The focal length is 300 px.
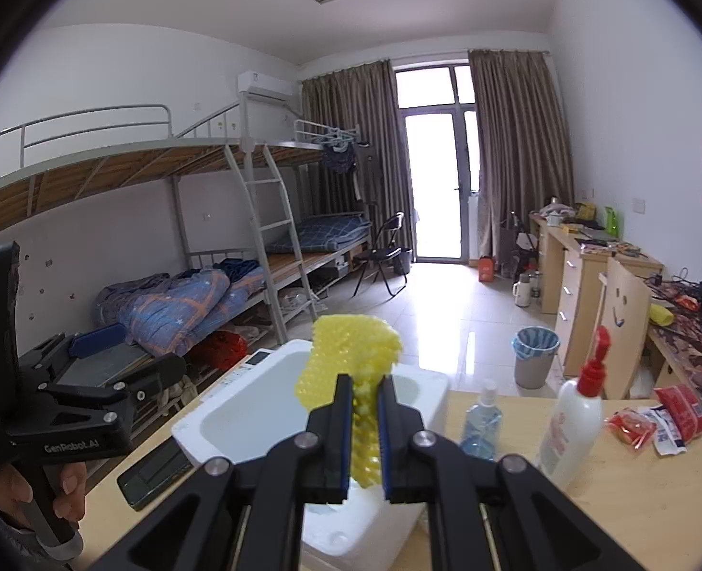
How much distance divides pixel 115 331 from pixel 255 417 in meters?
0.15

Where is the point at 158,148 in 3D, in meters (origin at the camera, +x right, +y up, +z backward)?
(-1.008, 0.732, -1.174)

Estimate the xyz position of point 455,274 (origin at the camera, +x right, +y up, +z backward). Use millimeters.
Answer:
(1191, 132, -3230)

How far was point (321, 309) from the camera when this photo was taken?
268.5 centimetres

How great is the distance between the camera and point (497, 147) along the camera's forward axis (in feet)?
9.09

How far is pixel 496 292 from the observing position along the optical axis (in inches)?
103.68

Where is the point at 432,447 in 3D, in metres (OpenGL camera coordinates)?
(0.022, -0.043, -0.068)

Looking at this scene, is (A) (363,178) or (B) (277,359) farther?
(A) (363,178)

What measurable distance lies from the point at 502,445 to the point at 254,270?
183.0cm

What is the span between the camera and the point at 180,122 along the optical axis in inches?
83.23

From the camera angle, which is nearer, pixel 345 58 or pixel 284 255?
pixel 284 255

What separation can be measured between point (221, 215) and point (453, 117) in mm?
2898

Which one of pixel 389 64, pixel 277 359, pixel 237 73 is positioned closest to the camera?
pixel 277 359

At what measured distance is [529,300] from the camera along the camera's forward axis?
225.0 cm

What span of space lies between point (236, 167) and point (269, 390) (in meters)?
1.67

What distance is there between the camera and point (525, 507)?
0.135 ft

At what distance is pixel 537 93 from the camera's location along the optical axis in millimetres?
2305

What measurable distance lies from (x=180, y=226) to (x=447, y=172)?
3.03 metres

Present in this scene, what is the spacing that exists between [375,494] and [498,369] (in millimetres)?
1705

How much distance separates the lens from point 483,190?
305.5 centimetres

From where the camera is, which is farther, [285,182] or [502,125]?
[285,182]

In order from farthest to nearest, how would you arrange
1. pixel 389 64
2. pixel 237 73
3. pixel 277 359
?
pixel 389 64, pixel 237 73, pixel 277 359

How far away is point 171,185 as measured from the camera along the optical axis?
85.33 inches
